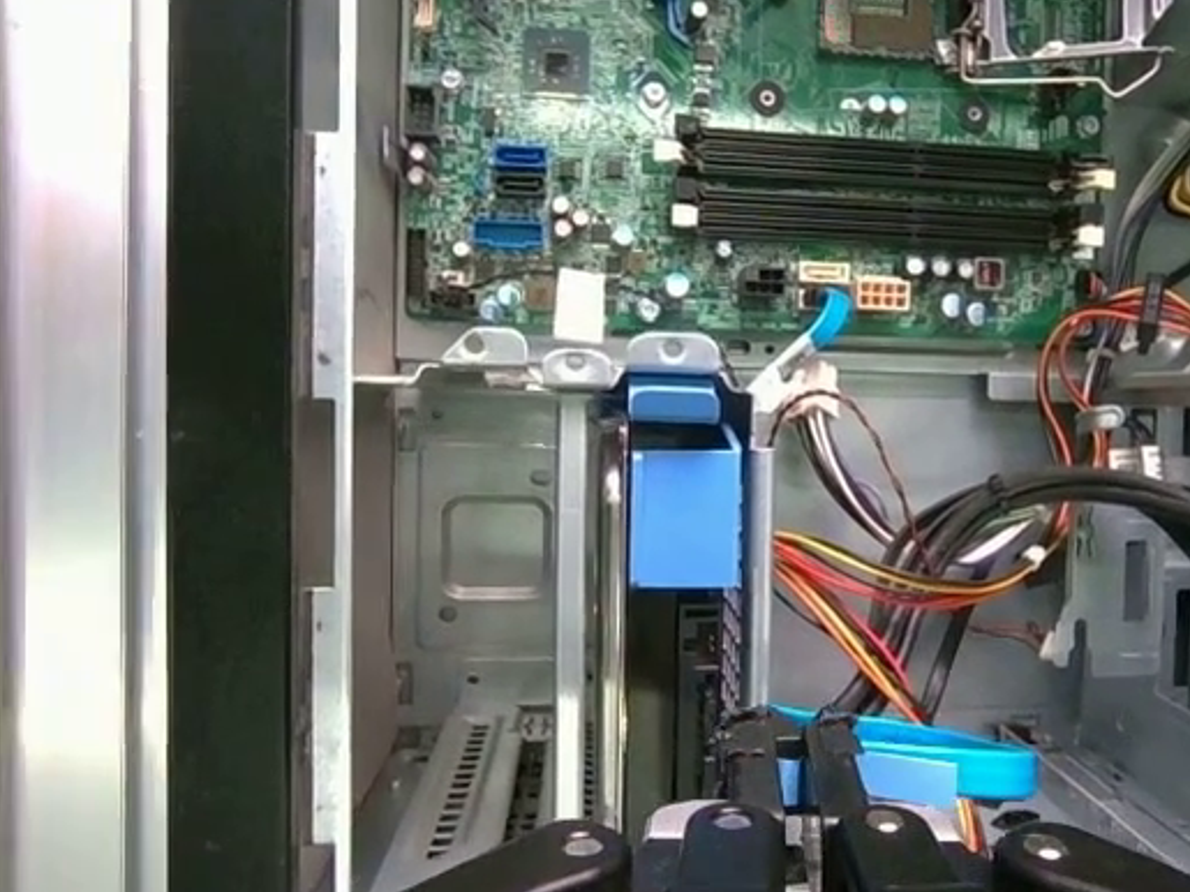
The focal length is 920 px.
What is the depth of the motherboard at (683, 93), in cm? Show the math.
Real size ≈ 24.4 cm
Endpoints: (404, 87), (1104, 103)
Apparent size = sqrt((1104 - 404)^2 + (103 - 87)^2) = 700 px
Depth = focal length * real size / apparent size = 920 * 24.4 / 700 = 32.1 cm
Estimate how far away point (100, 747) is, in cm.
30.7
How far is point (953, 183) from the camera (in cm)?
32.0
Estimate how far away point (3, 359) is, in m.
0.300
